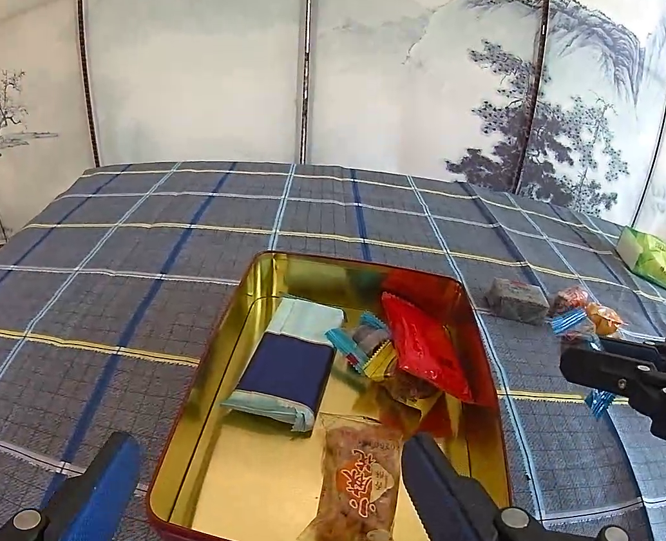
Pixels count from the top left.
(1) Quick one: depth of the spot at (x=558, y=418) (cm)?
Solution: Approximately 27.0 cm.
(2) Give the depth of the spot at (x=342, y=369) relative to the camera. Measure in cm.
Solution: Depth: 28.8 cm.
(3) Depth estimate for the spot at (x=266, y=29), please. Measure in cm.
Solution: Its depth is about 69.4 cm.
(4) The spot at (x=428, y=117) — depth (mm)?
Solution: The camera is 796 mm from the spot at (x=428, y=117).
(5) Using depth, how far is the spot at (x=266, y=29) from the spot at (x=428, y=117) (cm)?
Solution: It comes to 37.7 cm.
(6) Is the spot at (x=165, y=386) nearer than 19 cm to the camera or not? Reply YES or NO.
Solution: NO
